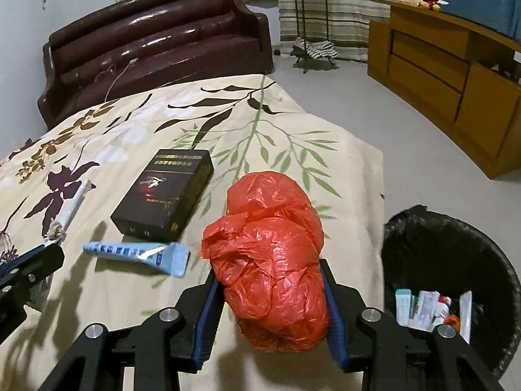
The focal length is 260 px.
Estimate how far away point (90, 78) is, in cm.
154.6
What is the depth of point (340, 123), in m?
1.35
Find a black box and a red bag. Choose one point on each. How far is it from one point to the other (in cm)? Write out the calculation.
Black box: pixel (156, 209), depth ≈ 17.3 cm
Red bag: pixel (263, 250), depth ≈ 9.4 cm
Offset in the image plane ≈ 8.1 cm
Depth offset = 17.3 − 9.4 = 7.9 cm
Straight-line distance = √(offset in the image plane² + depth offset²) = √(8.1² + 7.9²) = 11.3 cm
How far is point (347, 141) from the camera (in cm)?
24.2
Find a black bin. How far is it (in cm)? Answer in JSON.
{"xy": [430, 250], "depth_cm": 30.1}
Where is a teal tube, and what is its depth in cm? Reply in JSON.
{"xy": [167, 258], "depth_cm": 16.4}
